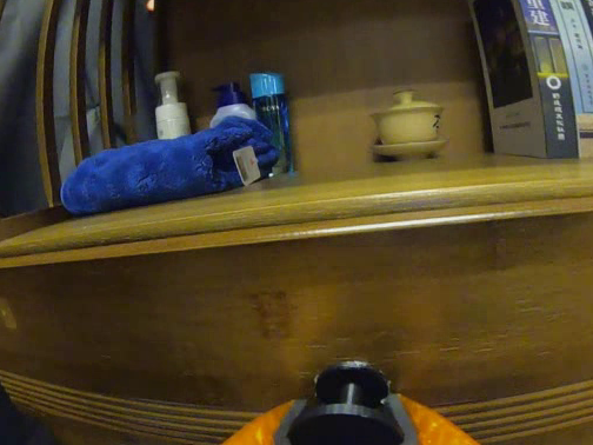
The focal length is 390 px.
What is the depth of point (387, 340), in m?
0.14
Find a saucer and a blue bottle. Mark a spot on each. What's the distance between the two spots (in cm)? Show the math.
Saucer: at (401, 151), depth: about 37.7 cm
Blue bottle: at (271, 104), depth: about 42.4 cm
Gap in the image plane: about 17.0 cm
Depth gap = 42.4 - 37.7 = 4.7 cm
Straight-line distance = sqrt(gap in the image plane^2 + depth gap^2) = sqrt(17.0^2 + 4.7^2) = 17.6 cm
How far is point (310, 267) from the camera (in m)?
0.13
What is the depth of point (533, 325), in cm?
13.4
